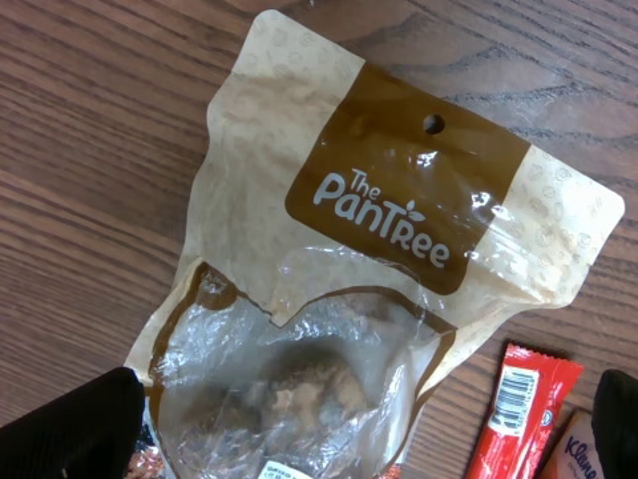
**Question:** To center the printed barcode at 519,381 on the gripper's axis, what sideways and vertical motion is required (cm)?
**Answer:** right by 6.9 centimetres, down by 6.6 centimetres

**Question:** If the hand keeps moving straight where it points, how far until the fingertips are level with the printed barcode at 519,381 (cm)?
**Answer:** around 7.2 centimetres

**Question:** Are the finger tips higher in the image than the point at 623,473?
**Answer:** yes

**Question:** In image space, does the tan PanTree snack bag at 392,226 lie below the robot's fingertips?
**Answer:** no

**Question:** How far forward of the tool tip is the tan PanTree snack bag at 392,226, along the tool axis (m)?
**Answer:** around 0.069 metres

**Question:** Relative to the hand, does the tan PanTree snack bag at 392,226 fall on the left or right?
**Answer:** right

